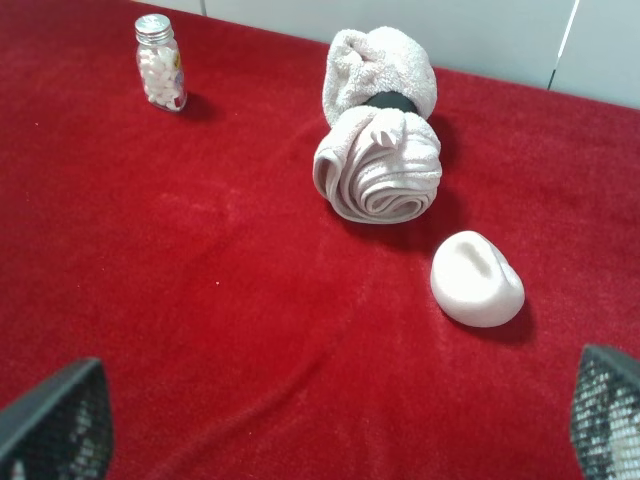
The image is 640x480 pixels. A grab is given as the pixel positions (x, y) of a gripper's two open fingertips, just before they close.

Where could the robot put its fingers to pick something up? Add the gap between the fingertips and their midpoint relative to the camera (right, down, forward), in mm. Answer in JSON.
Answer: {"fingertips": [[417, 264], [538, 291]], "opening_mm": 87, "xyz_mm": [113, 27, 447]}

